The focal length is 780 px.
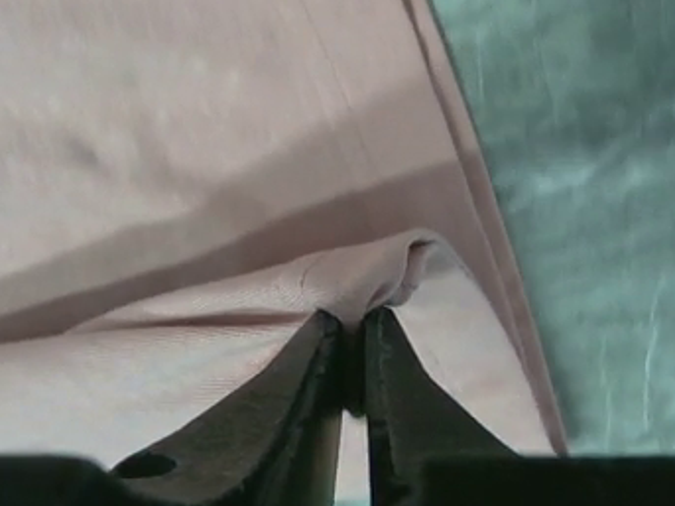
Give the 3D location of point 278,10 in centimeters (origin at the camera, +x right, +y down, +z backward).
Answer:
(-1.3, -5.3, -16.8)

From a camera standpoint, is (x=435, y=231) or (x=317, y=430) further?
(x=435, y=231)

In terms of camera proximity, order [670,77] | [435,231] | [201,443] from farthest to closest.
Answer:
[435,231] > [670,77] > [201,443]

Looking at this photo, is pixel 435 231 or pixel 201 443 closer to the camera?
pixel 201 443

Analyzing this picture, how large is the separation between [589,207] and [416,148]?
0.140 ft

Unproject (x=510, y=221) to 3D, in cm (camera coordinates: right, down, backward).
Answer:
(4.1, -0.8, -18.3)

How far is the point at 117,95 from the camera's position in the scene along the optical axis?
18.6 cm

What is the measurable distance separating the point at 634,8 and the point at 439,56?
0.135 ft

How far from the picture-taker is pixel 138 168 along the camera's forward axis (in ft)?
0.64

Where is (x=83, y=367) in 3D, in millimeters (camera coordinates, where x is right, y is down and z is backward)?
(-74, 33, -231)

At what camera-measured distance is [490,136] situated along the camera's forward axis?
0.17 meters

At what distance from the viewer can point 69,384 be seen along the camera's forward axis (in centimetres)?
23.6

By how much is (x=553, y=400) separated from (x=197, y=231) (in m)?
0.10

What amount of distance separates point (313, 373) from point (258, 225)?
3.71 inches

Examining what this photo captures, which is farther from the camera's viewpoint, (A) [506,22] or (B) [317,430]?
(A) [506,22]

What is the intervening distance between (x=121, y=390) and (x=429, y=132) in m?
0.12

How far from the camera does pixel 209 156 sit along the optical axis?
0.624 ft

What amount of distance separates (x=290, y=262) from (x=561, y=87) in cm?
8.1

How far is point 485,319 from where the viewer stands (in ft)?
0.64

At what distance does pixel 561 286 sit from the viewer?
189 millimetres

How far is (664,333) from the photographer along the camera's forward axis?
19.1 cm

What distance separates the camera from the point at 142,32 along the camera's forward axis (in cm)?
17.7

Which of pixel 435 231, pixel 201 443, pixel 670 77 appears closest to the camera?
pixel 201 443
